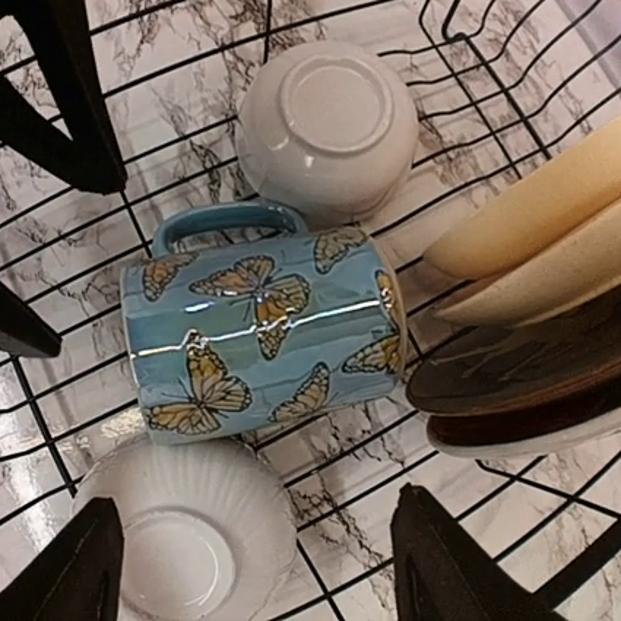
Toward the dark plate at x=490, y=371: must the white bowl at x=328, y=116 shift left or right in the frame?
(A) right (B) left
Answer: (A) right
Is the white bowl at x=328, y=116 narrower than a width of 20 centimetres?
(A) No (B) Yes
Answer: (B) Yes
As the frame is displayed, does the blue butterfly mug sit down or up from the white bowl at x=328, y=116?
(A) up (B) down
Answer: (B) down
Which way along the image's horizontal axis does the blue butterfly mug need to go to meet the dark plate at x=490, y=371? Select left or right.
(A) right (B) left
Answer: (A) right
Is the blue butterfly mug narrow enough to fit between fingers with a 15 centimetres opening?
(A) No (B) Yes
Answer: (B) Yes
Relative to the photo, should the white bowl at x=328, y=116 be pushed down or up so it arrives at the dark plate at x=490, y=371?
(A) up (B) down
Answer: (B) down
